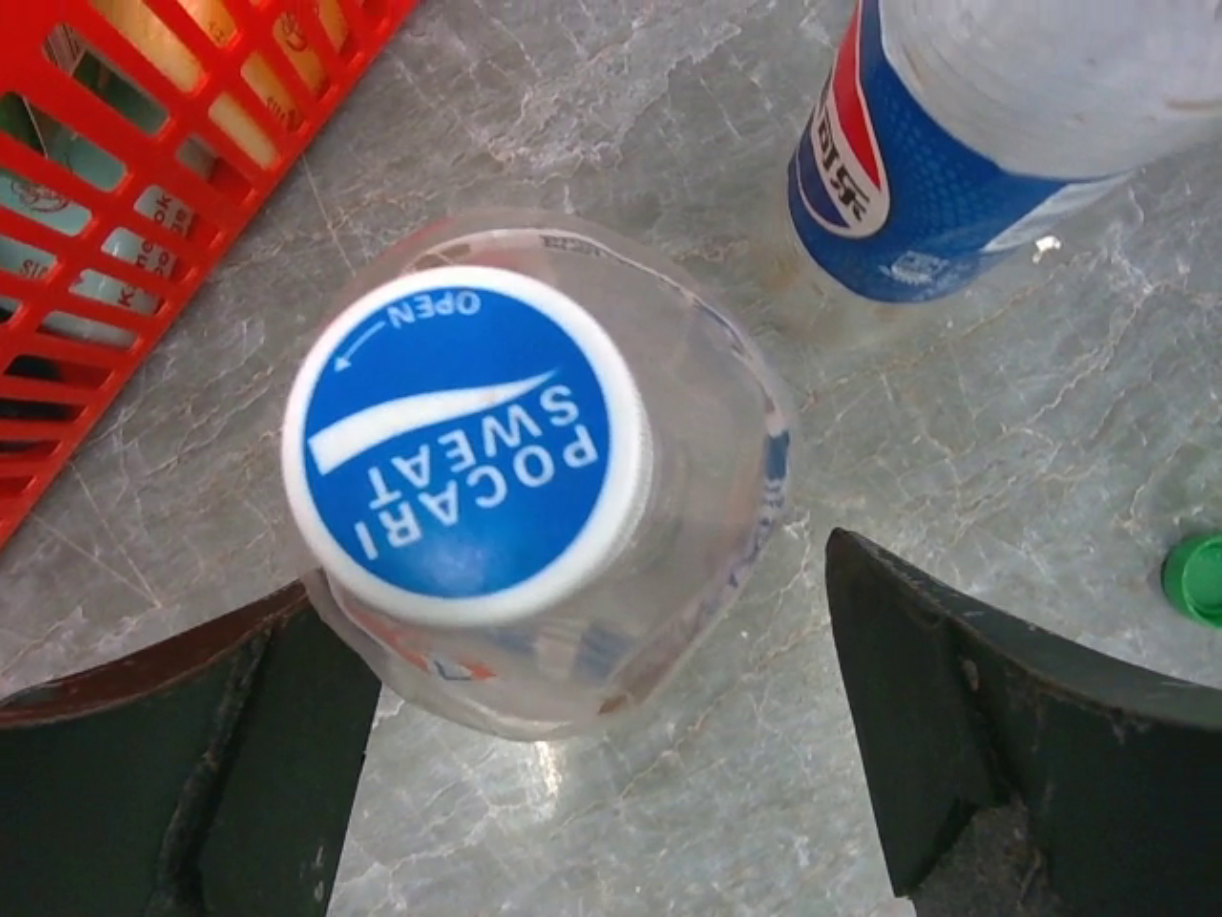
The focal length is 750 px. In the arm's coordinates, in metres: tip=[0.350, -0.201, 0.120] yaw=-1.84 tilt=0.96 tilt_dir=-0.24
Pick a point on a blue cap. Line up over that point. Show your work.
Blue cap: pixel (468, 447)
Going straight down, the gripper lands at: (612, 559)
Offset right in the picture ≈ -0.008 m
Offset up in the picture ≈ 0.012 m
Picture right, in the arm's axes = (cos(yaw), sin(yaw)) = (cos(-1.84), sin(-1.84)) = (-0.266, -0.964)
Picture up, in the arm's axes = (-sin(yaw), cos(yaw)) = (0.964, -0.266)
Move = offset right * picture right + offset up * picture up = -0.008 * (-0.266, -0.964) + 0.012 * (0.964, -0.266) = (0.014, 0.005) m
New position = tip + move = (0.350, -0.201) + (0.014, 0.005) = (0.364, -0.196) m
Length of the move = sqrt(0.014^2 + 0.005^2) = 0.015 m
Lined up to begin with (within 0.02 m)? 0.015 < 0.02, so yes
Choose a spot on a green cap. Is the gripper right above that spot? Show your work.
Green cap: pixel (1194, 562)
Going straight down, the gripper lands at: (612, 559)
Offset right in the picture ≈ 0.185 m
Offset up in the picture ≈ -0.005 m
Picture right, in the arm's axes = (cos(yaw), sin(yaw)) = (cos(-1.84), sin(-1.84)) = (-0.266, -0.964)
Picture up, in the arm's axes = (-sin(yaw), cos(yaw)) = (0.964, -0.266)
Move = offset right * picture right + offset up * picture up = 0.185 * (-0.266, -0.964) + (-0.005) * (0.964, -0.266) = (-0.054, -0.177) m
New position = tip + move = (0.350, -0.201) + (-0.054, -0.177) = (0.296, -0.378) m
Length of the move = sqrt((-0.054)^2 + (-0.177)^2) = 0.185 m
Lined up (within 0.02 m)? 0.185 >= 0.02, so no
